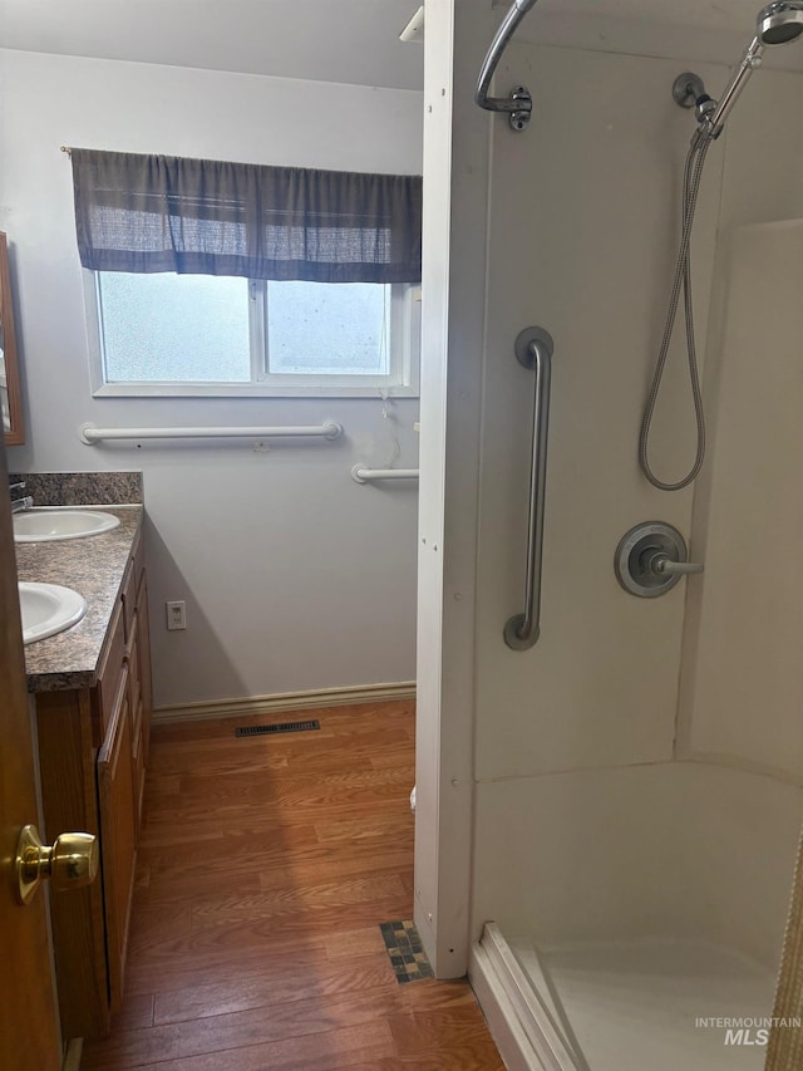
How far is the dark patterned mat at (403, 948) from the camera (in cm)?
174.4
